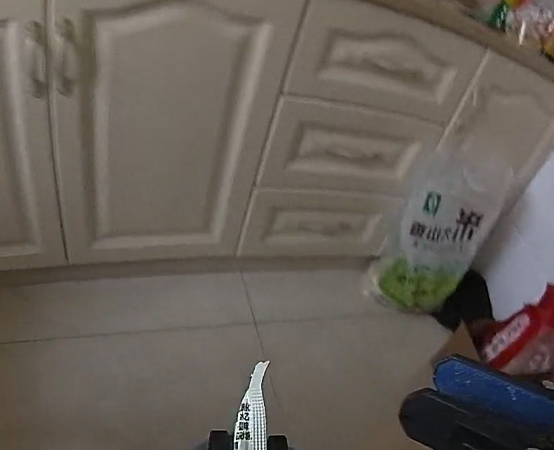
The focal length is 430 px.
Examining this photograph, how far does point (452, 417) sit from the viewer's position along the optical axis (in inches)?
5.60

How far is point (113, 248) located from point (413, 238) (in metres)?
0.70

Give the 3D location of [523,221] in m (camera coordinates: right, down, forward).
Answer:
(0.738, -0.053, 1.203)

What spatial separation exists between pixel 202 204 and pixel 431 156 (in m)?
0.53

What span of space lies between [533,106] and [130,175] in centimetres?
94.0

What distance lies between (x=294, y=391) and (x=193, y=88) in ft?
2.23

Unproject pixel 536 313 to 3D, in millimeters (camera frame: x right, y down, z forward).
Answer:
(621, 170, 919)

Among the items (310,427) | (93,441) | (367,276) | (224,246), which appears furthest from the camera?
(367,276)

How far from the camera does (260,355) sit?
3.313 ft

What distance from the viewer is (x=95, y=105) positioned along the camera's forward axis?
27.73 inches

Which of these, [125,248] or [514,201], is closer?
[125,248]

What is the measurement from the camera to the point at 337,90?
2.707 feet

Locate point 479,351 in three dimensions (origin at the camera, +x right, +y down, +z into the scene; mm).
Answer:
(541, 304, 1060)

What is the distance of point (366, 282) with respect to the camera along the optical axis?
1.25 meters

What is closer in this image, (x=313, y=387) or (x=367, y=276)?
(x=313, y=387)

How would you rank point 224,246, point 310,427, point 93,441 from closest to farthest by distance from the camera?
1. point 93,441
2. point 310,427
3. point 224,246

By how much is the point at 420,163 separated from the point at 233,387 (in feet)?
2.21

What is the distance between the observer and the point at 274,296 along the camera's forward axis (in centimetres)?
115.6

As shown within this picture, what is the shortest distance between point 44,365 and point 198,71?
0.68 metres

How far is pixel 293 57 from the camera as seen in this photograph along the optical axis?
2.468 feet

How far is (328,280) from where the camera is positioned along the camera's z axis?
1256 millimetres

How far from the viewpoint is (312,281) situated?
1234mm

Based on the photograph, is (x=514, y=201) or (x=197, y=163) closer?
(x=197, y=163)
